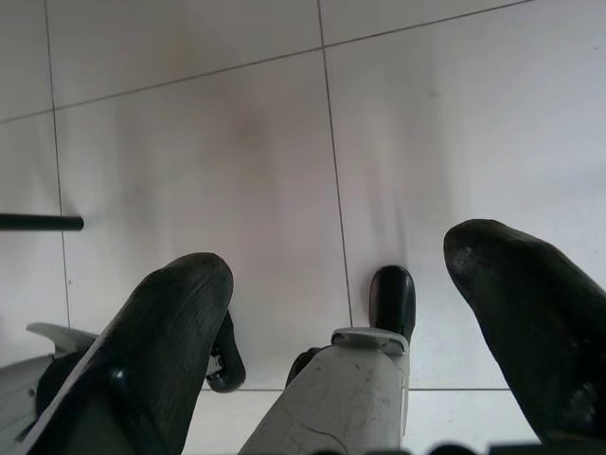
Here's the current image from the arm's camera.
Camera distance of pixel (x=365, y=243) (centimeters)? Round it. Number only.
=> 63
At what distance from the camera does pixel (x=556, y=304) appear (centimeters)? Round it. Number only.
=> 6
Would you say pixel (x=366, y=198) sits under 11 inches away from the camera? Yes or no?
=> no
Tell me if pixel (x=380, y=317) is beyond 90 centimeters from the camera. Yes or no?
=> no
